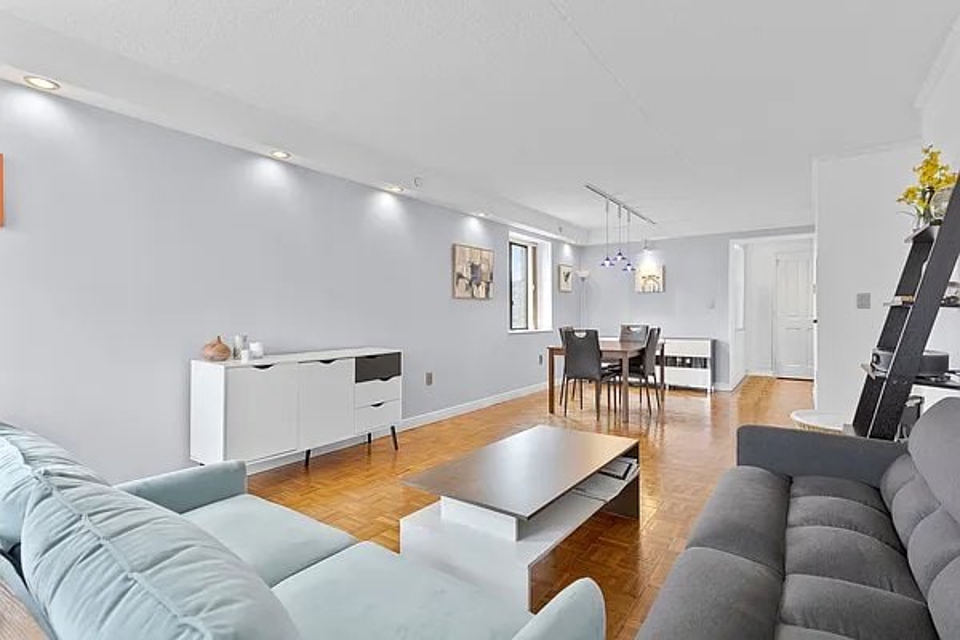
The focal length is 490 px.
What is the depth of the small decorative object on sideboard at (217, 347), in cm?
294.9
